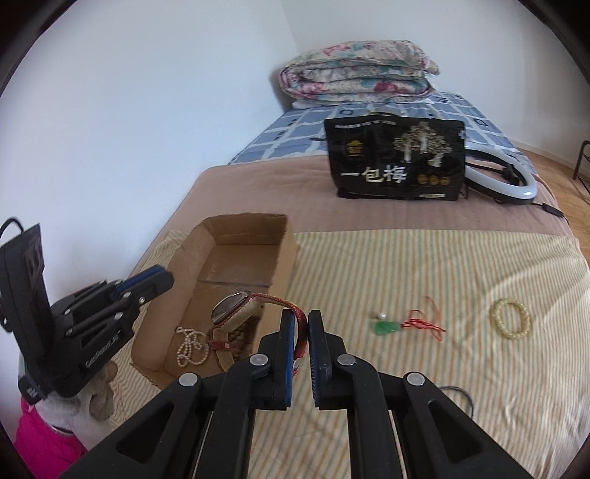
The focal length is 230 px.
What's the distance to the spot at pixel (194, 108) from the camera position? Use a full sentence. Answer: The estimated depth of the spot at pixel (194, 108) from the camera is 53.2 centimetres.
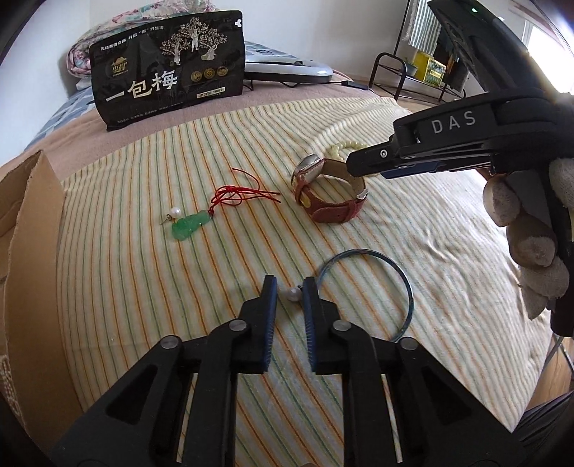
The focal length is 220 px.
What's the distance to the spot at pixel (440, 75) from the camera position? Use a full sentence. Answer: The estimated depth of the spot at pixel (440, 75) from the camera is 136.1 centimetres.
